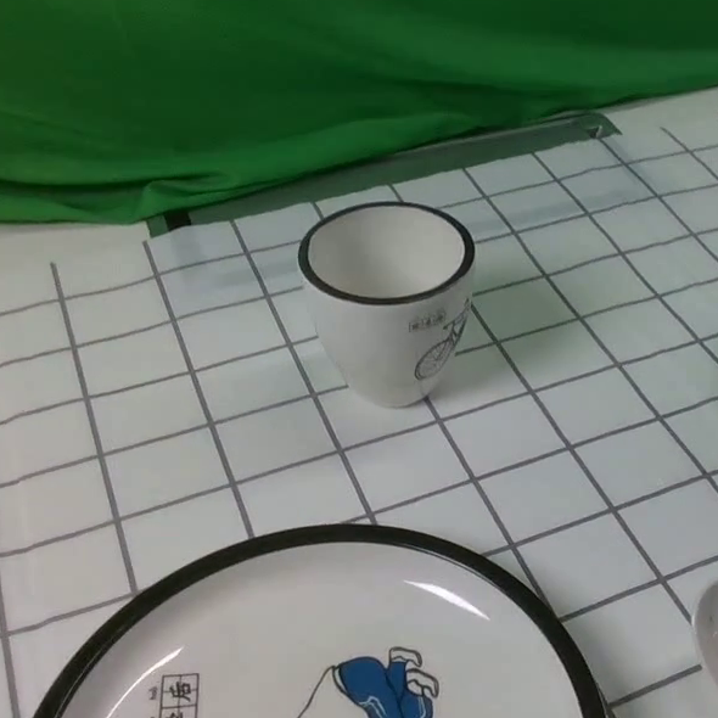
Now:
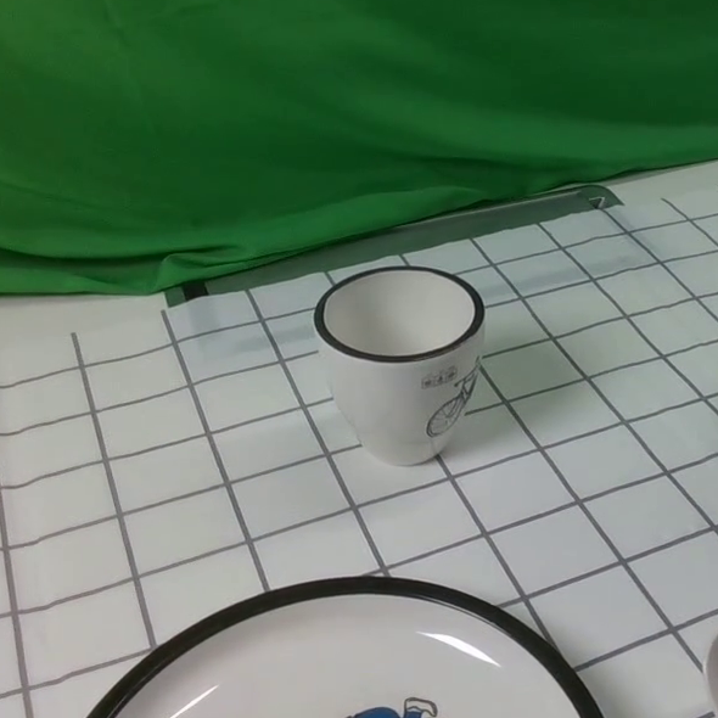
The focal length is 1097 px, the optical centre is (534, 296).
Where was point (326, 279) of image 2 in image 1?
[314, 210]
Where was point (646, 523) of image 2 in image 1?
[637, 470]
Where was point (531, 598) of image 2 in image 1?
[519, 546]
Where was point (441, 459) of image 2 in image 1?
[429, 401]
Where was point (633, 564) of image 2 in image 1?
[623, 511]
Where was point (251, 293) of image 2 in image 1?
[235, 224]
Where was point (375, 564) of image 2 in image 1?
[361, 509]
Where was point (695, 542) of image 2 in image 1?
[686, 489]
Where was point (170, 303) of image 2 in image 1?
[153, 233]
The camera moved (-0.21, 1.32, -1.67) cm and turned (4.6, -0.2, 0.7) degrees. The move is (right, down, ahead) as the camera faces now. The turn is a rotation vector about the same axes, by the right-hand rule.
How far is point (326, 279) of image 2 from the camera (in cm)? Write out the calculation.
In image 1: (314, 210)
Lens distortion: small
With the camera's turn undone = (314, 210) rotated by (-4.6, 0.2, -0.7) degrees = (318, 301)
Disparity in y = 301 − 279 = 22 px
Pixels from centre = 301 − 296 = 5 px
Depth = (focal length × move down − pixels from centre × move ahead) / disparity = (1097 × 1.32 − 5 × (-1.67)) / 22 = (1448.04 − (-8.35)) / 22 = 1456.39 / 22 = 66.2 cm
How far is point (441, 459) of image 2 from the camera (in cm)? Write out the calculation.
In image 1: (429, 401)
Lens distortion: small
With the camera's turn undone = (429, 401) rotated by (-4.6, 0.2, -0.7) degrees = (434, 492)
Disparity in y = 492 − 459 = 33 px
Pixels from centre = 492 − 296 = 196 px
Depth = (focal length × move down − pixels from centre × move ahead) / disparity = (1097 × 1.32 − 196 × (-1.67)) / 33 = (1448.04 − (-327.32)) / 33 = 1775.36 / 33 = 53.8 cm
